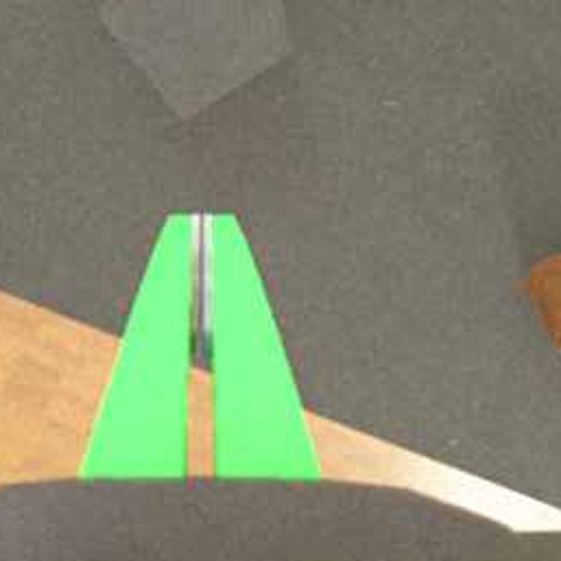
Q1. Not the pixel distance, the real one: how far is the cube near (197,14) from the surface at (287,201)? [centimeters] Roughly is fine.
A1. 12 centimeters

Q2. Distance from the surface at (396,156) to the surface at (308,186)? [centimeters] Roughly is fine.
A2. 4 centimeters

Q3. Find the distance between the surface at (171,25) and the surface at (468,160). [centimeters] Roughly is fine.
A3. 15 centimeters

Q4. Please give distance of the surface at (114,243) from the surface at (317,442). [centimeters] Roughly is fine.
A4. 17 centimeters

Q5. What depth would a depth sensor at the camera report for the cube near (197,14)? [centimeters] Roughly is fine.
A5. 22 centimeters

